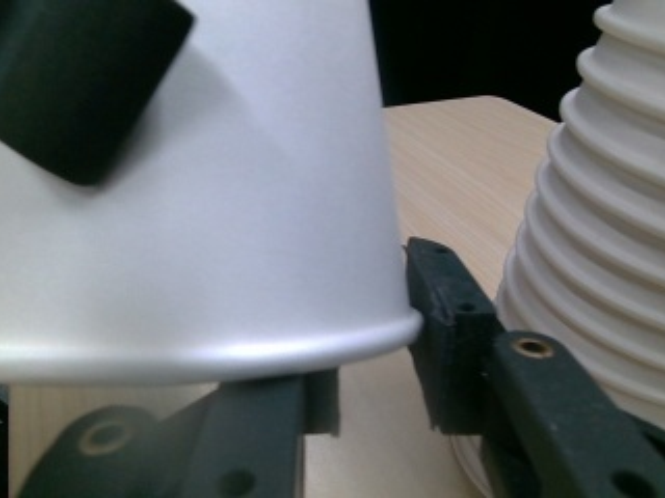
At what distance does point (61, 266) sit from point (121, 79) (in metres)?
0.031

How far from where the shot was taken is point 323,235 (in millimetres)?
74

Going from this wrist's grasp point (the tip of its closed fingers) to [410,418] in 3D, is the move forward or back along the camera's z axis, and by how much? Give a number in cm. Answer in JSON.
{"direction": "forward", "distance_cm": 10.4}

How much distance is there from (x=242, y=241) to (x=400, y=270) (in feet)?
0.113

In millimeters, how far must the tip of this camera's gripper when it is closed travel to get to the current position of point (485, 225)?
274

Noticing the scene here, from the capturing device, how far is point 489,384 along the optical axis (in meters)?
0.077

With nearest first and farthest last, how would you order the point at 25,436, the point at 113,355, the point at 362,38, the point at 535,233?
the point at 113,355
the point at 362,38
the point at 535,233
the point at 25,436

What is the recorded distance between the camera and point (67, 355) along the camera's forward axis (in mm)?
71

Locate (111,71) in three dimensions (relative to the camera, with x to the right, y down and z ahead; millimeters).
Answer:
(-34, -27, 69)

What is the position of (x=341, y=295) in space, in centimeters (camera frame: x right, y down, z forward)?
(0.2, 0.8, 7.6)

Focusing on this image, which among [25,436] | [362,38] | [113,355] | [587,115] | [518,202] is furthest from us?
[518,202]

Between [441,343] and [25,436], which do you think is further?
[25,436]

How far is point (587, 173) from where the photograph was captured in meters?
0.120

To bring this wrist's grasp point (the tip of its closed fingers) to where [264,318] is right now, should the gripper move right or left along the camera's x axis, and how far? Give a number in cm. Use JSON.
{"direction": "left", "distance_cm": 1.9}

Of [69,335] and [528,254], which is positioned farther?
[528,254]

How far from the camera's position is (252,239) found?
6.9 cm

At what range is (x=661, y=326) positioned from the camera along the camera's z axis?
113mm

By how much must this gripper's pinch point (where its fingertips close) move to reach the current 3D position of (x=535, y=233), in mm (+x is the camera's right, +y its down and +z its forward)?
(56, -13, 31)

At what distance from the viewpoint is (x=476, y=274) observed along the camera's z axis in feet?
1.014

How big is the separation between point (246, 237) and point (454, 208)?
33.1 centimetres

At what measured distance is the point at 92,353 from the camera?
0.065 m

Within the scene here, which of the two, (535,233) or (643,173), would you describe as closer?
(643,173)

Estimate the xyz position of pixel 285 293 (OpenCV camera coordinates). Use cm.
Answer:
(-0.7, 0.7, 7.0)

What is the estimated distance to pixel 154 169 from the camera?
0.066m

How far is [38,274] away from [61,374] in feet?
0.061

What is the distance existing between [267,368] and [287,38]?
5.3 cm

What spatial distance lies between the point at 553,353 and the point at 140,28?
0.082 meters
